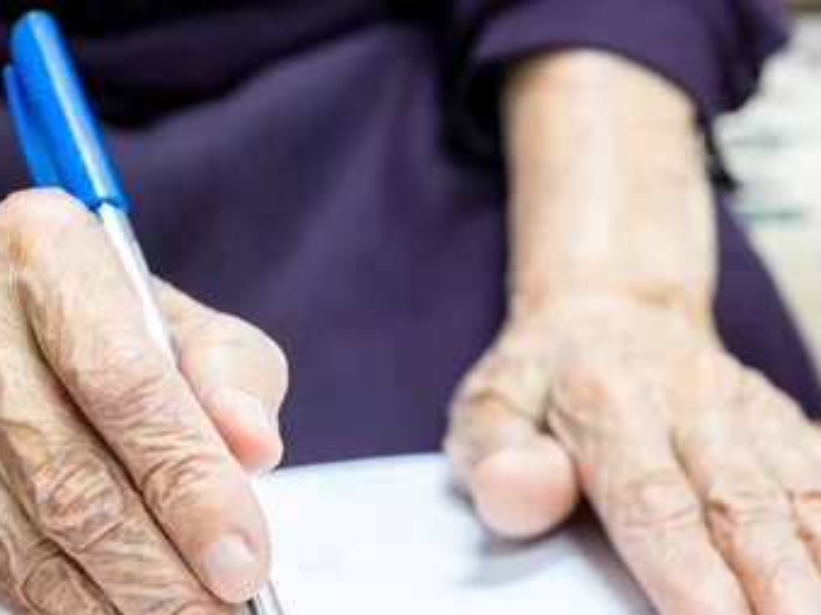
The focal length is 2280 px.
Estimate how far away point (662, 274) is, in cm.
53.2
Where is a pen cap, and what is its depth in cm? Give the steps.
Location: (61, 112)
Edges: (23, 18), (100, 204)
Size in pixels = sqrt((100 - 23)^2 + (204 - 18)^2) = 201 px
True size ≈ 3.7 cm
Depth = focal length * true size / size in pixels = 2280 * 3.7 / 201 = 42.0 cm
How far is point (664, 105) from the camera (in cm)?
56.9
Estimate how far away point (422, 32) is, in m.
0.592
